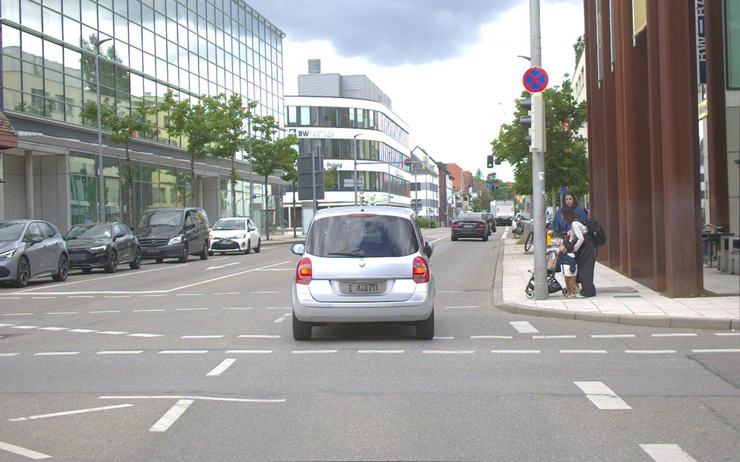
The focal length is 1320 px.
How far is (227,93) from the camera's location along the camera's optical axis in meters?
71.5

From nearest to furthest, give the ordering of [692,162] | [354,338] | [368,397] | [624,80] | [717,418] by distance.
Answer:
[717,418] → [368,397] → [354,338] → [692,162] → [624,80]

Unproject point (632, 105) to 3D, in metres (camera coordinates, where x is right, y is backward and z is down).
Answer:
(5.42, -27.06, -2.47)

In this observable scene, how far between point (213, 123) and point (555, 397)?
5098cm

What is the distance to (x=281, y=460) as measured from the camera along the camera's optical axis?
7969 millimetres

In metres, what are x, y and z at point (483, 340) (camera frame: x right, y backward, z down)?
(1.34, -15.30, 1.32)

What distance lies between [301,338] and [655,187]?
38.4 ft

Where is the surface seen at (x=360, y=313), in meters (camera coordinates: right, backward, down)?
(-0.08, -14.47, 0.96)

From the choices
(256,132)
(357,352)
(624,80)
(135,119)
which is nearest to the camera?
(357,352)

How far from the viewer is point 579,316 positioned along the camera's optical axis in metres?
17.6

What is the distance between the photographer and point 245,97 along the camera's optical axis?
70567 mm

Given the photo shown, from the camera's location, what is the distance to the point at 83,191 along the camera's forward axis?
186ft

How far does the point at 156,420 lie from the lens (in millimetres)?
9552

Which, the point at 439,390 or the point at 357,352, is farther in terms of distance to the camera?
the point at 357,352

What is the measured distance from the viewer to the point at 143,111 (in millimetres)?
51783

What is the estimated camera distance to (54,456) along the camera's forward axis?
824 centimetres

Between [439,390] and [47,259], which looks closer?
[439,390]

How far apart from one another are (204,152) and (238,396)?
5160 cm

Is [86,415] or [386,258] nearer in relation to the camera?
[86,415]

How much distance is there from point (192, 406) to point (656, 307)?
9.38 meters

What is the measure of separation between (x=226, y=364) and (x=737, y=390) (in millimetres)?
4879

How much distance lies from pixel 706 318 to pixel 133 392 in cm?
821

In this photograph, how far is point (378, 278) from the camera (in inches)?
572
